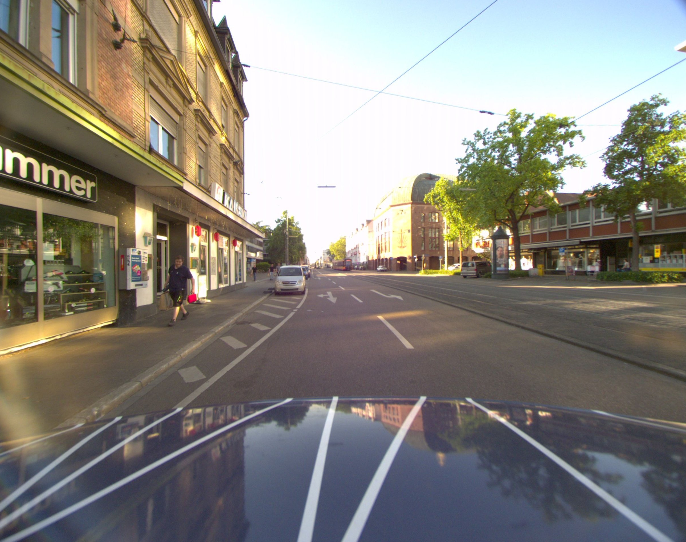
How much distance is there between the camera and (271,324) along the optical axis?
760 cm

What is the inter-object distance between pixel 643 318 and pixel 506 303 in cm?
350

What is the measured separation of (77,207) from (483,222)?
32.6 meters

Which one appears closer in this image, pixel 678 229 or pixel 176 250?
pixel 176 250

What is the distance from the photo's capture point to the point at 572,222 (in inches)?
1130

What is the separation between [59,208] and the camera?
4740mm

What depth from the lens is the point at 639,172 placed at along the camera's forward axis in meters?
19.6

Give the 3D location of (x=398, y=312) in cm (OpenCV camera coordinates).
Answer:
(188, 141, 890)

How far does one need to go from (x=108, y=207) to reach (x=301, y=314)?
19.4ft

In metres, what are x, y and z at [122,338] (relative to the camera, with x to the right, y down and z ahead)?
(-5.02, 1.54, 5.78)

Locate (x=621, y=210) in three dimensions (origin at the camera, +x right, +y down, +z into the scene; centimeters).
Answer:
(2180, -475, 2089)

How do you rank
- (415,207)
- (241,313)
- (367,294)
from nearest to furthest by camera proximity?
(241,313) → (367,294) → (415,207)

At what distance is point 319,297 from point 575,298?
11581 mm

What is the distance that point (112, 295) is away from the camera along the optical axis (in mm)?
6025

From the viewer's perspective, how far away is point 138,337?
19.3 ft

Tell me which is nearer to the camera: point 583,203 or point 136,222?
point 136,222

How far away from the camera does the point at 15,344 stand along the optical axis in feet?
13.2

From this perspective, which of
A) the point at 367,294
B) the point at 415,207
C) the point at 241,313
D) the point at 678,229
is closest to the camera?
the point at 241,313

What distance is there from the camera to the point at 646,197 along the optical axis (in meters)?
20.8

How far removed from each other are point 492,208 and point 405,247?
32573 mm

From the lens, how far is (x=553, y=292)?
593 inches

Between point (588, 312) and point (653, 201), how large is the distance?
2404 cm

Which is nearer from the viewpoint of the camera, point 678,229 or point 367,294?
point 367,294
